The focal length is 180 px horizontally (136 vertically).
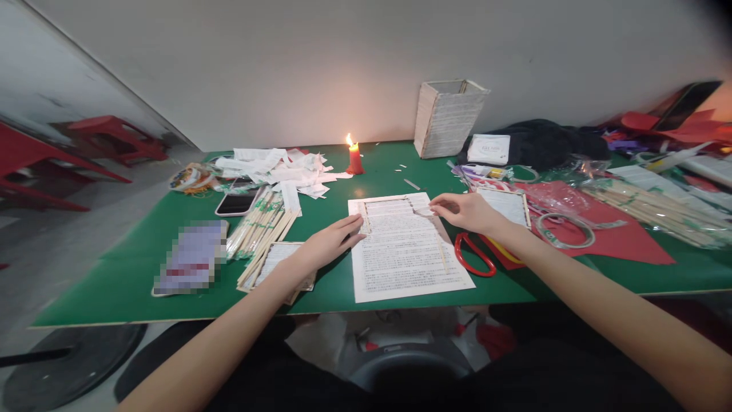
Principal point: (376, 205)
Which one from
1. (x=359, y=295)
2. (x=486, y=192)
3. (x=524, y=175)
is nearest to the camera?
(x=359, y=295)

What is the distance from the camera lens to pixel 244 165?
1.466ft

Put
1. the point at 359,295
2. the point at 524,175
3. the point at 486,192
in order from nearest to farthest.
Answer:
the point at 359,295 < the point at 486,192 < the point at 524,175

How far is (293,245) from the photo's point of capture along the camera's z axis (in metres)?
0.342

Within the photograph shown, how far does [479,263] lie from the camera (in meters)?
0.307

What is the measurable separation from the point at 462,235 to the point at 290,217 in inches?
14.18

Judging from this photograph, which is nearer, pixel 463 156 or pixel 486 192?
pixel 486 192

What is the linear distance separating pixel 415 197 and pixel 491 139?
319 mm

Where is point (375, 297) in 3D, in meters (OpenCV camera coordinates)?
(-0.002, 0.189, 0.278)

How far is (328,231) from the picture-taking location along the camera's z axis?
30.7cm

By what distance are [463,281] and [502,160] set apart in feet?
1.339

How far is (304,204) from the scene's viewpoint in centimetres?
42.2

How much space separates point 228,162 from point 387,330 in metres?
1.038

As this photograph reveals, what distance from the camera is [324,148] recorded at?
0.593m

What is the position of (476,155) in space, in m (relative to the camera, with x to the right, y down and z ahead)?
(0.269, -0.175, 0.486)

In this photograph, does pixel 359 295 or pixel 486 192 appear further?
pixel 486 192

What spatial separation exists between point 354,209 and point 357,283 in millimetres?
189

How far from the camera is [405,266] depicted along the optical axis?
0.310 meters

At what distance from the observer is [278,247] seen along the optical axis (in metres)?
0.340

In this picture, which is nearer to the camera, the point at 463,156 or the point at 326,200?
the point at 326,200

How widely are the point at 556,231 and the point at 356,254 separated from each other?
0.401 meters

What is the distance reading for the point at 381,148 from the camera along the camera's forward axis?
59.1cm

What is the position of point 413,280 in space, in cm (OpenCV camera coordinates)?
(6.0, 16.4, 29.3)
